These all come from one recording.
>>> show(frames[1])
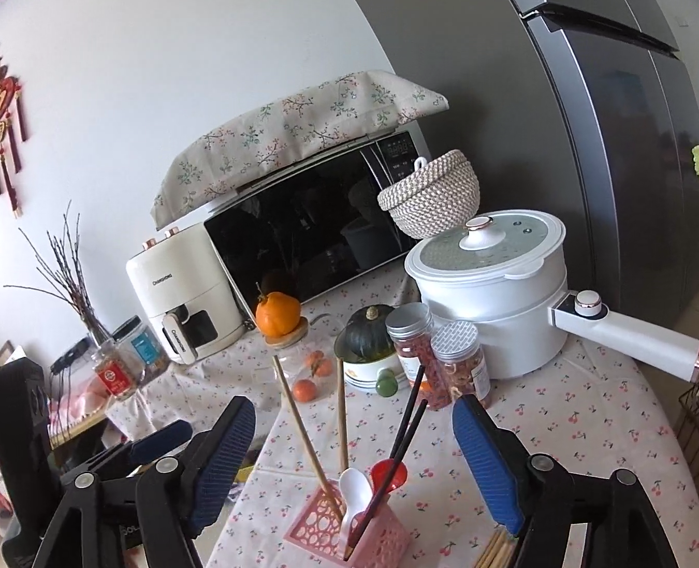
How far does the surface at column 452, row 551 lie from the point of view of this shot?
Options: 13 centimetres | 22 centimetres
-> 22 centimetres
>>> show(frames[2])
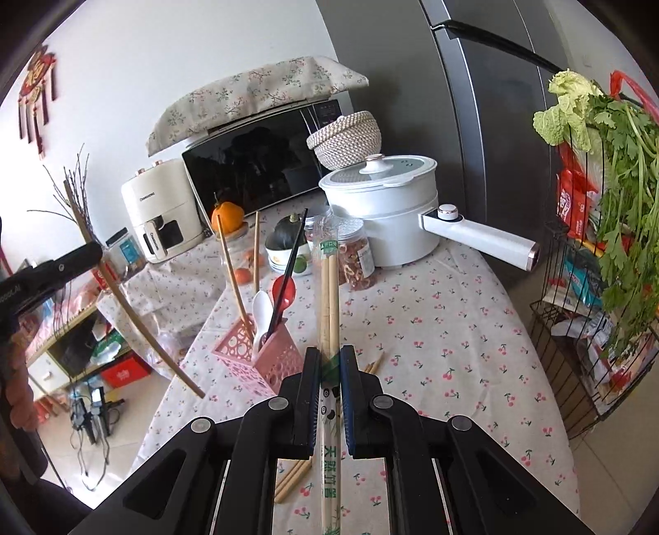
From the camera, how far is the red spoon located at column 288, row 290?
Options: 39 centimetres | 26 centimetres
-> 26 centimetres
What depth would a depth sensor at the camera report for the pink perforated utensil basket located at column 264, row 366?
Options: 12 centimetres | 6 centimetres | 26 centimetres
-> 26 centimetres
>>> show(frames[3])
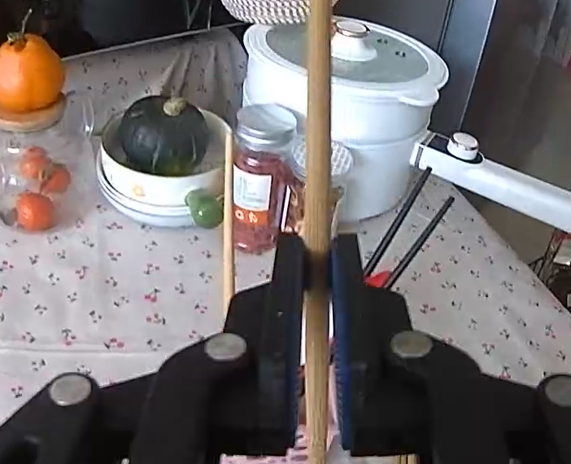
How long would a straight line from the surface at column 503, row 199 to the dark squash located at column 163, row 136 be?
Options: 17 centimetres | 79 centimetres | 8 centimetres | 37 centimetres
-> 37 centimetres
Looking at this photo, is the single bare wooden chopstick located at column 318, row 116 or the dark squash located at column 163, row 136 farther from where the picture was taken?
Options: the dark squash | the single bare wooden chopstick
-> the dark squash
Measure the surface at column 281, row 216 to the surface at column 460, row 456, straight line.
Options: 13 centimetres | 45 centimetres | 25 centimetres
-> 45 centimetres
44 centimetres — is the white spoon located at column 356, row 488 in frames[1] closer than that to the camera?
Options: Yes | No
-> Yes
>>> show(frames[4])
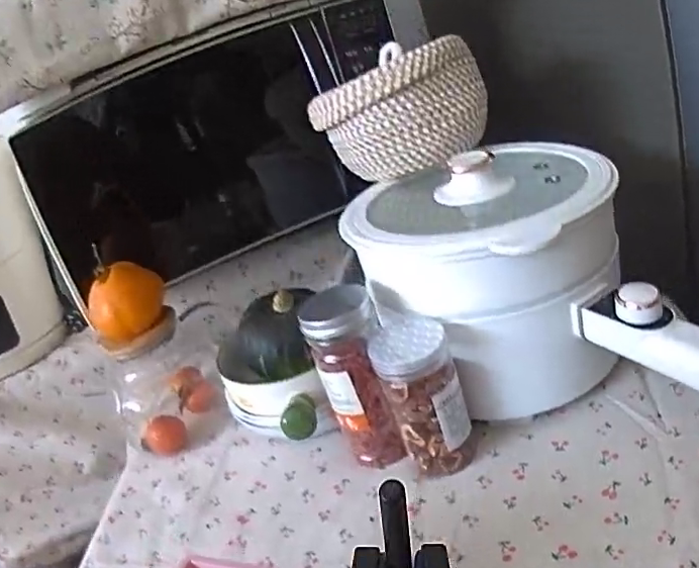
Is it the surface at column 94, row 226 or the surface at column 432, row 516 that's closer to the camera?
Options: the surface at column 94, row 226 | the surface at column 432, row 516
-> the surface at column 432, row 516
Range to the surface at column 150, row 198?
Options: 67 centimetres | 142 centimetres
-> 67 centimetres
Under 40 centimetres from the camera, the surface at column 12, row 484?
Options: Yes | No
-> No
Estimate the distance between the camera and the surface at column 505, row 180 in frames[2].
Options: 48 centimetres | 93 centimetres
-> 48 centimetres
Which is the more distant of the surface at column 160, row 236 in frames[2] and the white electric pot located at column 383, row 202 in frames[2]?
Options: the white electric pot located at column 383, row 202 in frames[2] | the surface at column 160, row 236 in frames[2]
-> the surface at column 160, row 236 in frames[2]
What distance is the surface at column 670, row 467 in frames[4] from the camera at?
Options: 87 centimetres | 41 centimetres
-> 41 centimetres
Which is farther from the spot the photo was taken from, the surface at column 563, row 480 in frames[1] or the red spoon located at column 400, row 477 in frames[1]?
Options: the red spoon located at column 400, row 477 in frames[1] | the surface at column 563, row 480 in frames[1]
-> the red spoon located at column 400, row 477 in frames[1]
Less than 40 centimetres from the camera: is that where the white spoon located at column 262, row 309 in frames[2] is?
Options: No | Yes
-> Yes
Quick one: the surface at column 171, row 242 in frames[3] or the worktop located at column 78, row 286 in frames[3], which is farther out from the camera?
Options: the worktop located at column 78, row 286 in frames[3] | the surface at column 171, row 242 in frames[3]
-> the surface at column 171, row 242 in frames[3]
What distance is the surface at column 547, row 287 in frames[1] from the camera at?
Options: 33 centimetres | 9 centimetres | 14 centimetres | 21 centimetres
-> 33 centimetres
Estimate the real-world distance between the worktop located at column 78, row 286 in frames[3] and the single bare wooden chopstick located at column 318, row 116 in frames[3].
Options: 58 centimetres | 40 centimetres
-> 40 centimetres
